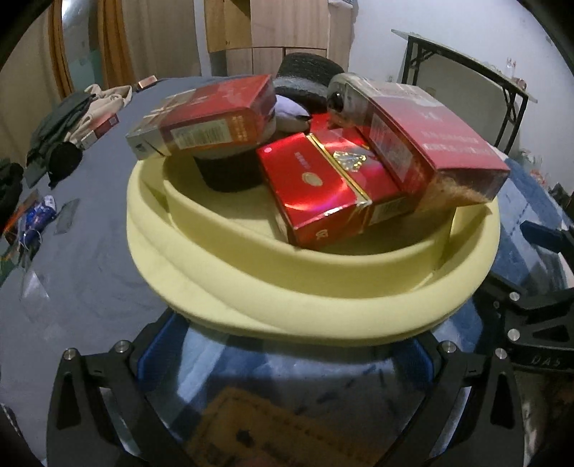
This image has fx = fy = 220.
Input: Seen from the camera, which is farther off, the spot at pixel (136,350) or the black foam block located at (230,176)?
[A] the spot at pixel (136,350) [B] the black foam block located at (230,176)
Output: [B] the black foam block located at (230,176)
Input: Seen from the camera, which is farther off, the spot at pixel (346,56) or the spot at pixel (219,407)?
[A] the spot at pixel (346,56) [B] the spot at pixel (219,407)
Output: [A] the spot at pixel (346,56)
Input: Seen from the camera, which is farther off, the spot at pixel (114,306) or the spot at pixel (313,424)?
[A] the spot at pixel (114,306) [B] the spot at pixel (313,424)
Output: [A] the spot at pixel (114,306)
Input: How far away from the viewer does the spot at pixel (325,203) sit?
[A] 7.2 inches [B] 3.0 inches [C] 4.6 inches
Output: [B] 3.0 inches
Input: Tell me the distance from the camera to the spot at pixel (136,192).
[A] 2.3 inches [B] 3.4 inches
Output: [B] 3.4 inches
